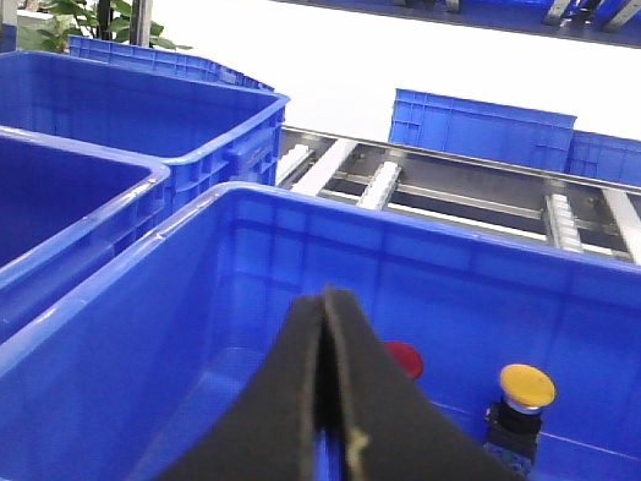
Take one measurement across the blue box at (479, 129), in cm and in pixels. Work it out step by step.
Real size ~ 31.1 cm
Opposite edges: (393, 116), (570, 144)
Size in pixels = sqrt((570 - 393)**2 + (144 - 116)**2) = 179 px
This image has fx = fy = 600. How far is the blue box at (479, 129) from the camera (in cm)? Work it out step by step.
Depth = focal length * real size / size in pixels = 600 * 31.1 / 179 = 104.2 cm
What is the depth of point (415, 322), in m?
0.466
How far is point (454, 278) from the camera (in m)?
0.445
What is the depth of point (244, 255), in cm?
49.1
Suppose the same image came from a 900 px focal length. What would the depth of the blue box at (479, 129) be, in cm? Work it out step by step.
Depth = focal length * real size / size in pixels = 900 * 31.1 / 179 = 156.4 cm
